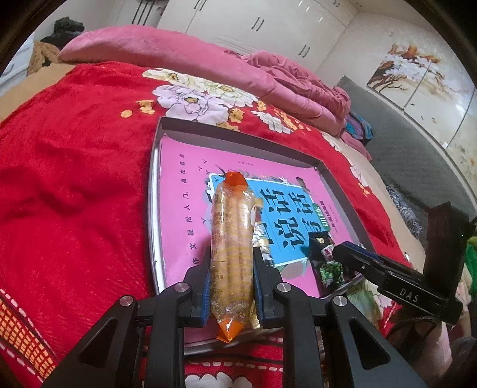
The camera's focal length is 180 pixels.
Do you know how wide the orange-wrapped wafer pack seen at 234,200 is? Measure in m.
Answer: Close to 0.02 meters.
